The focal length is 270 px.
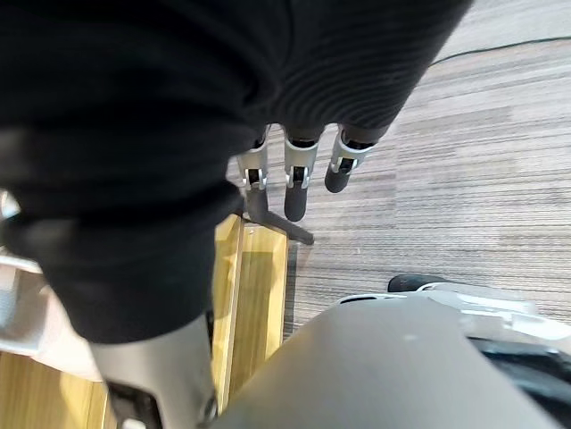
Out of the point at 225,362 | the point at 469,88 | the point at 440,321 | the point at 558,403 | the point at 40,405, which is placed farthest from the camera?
the point at 469,88

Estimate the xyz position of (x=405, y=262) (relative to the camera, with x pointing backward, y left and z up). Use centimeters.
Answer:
(-50.3, -23.8, -6.8)

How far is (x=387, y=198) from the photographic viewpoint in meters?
0.537

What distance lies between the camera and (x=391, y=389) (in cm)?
7.4

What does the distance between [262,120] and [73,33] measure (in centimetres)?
3.7

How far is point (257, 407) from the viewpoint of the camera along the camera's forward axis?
0.067 meters

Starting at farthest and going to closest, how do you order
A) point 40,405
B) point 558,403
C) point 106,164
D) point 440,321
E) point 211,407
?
point 40,405 > point 440,321 > point 558,403 > point 211,407 > point 106,164

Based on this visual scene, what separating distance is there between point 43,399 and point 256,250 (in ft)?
1.214

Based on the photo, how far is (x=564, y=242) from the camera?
1.343 feet

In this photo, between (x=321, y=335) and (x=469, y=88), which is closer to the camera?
(x=321, y=335)

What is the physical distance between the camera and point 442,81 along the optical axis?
535 mm

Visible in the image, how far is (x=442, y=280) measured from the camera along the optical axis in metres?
0.473

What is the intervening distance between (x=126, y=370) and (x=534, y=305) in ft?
1.865

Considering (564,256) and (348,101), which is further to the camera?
(564,256)

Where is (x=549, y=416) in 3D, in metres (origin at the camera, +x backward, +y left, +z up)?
(-0.079, -0.084, -0.059)

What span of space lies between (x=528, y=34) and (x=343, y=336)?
70.7 centimetres

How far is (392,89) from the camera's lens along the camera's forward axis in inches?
2.72

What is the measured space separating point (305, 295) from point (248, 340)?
0.500 ft

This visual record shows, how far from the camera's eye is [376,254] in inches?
20.82

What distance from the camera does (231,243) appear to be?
15.98 inches

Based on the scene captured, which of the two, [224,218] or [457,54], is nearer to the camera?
[224,218]

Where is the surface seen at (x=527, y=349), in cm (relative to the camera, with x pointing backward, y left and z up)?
(-10.7, -10.0, -5.0)

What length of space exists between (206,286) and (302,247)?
0.551 meters
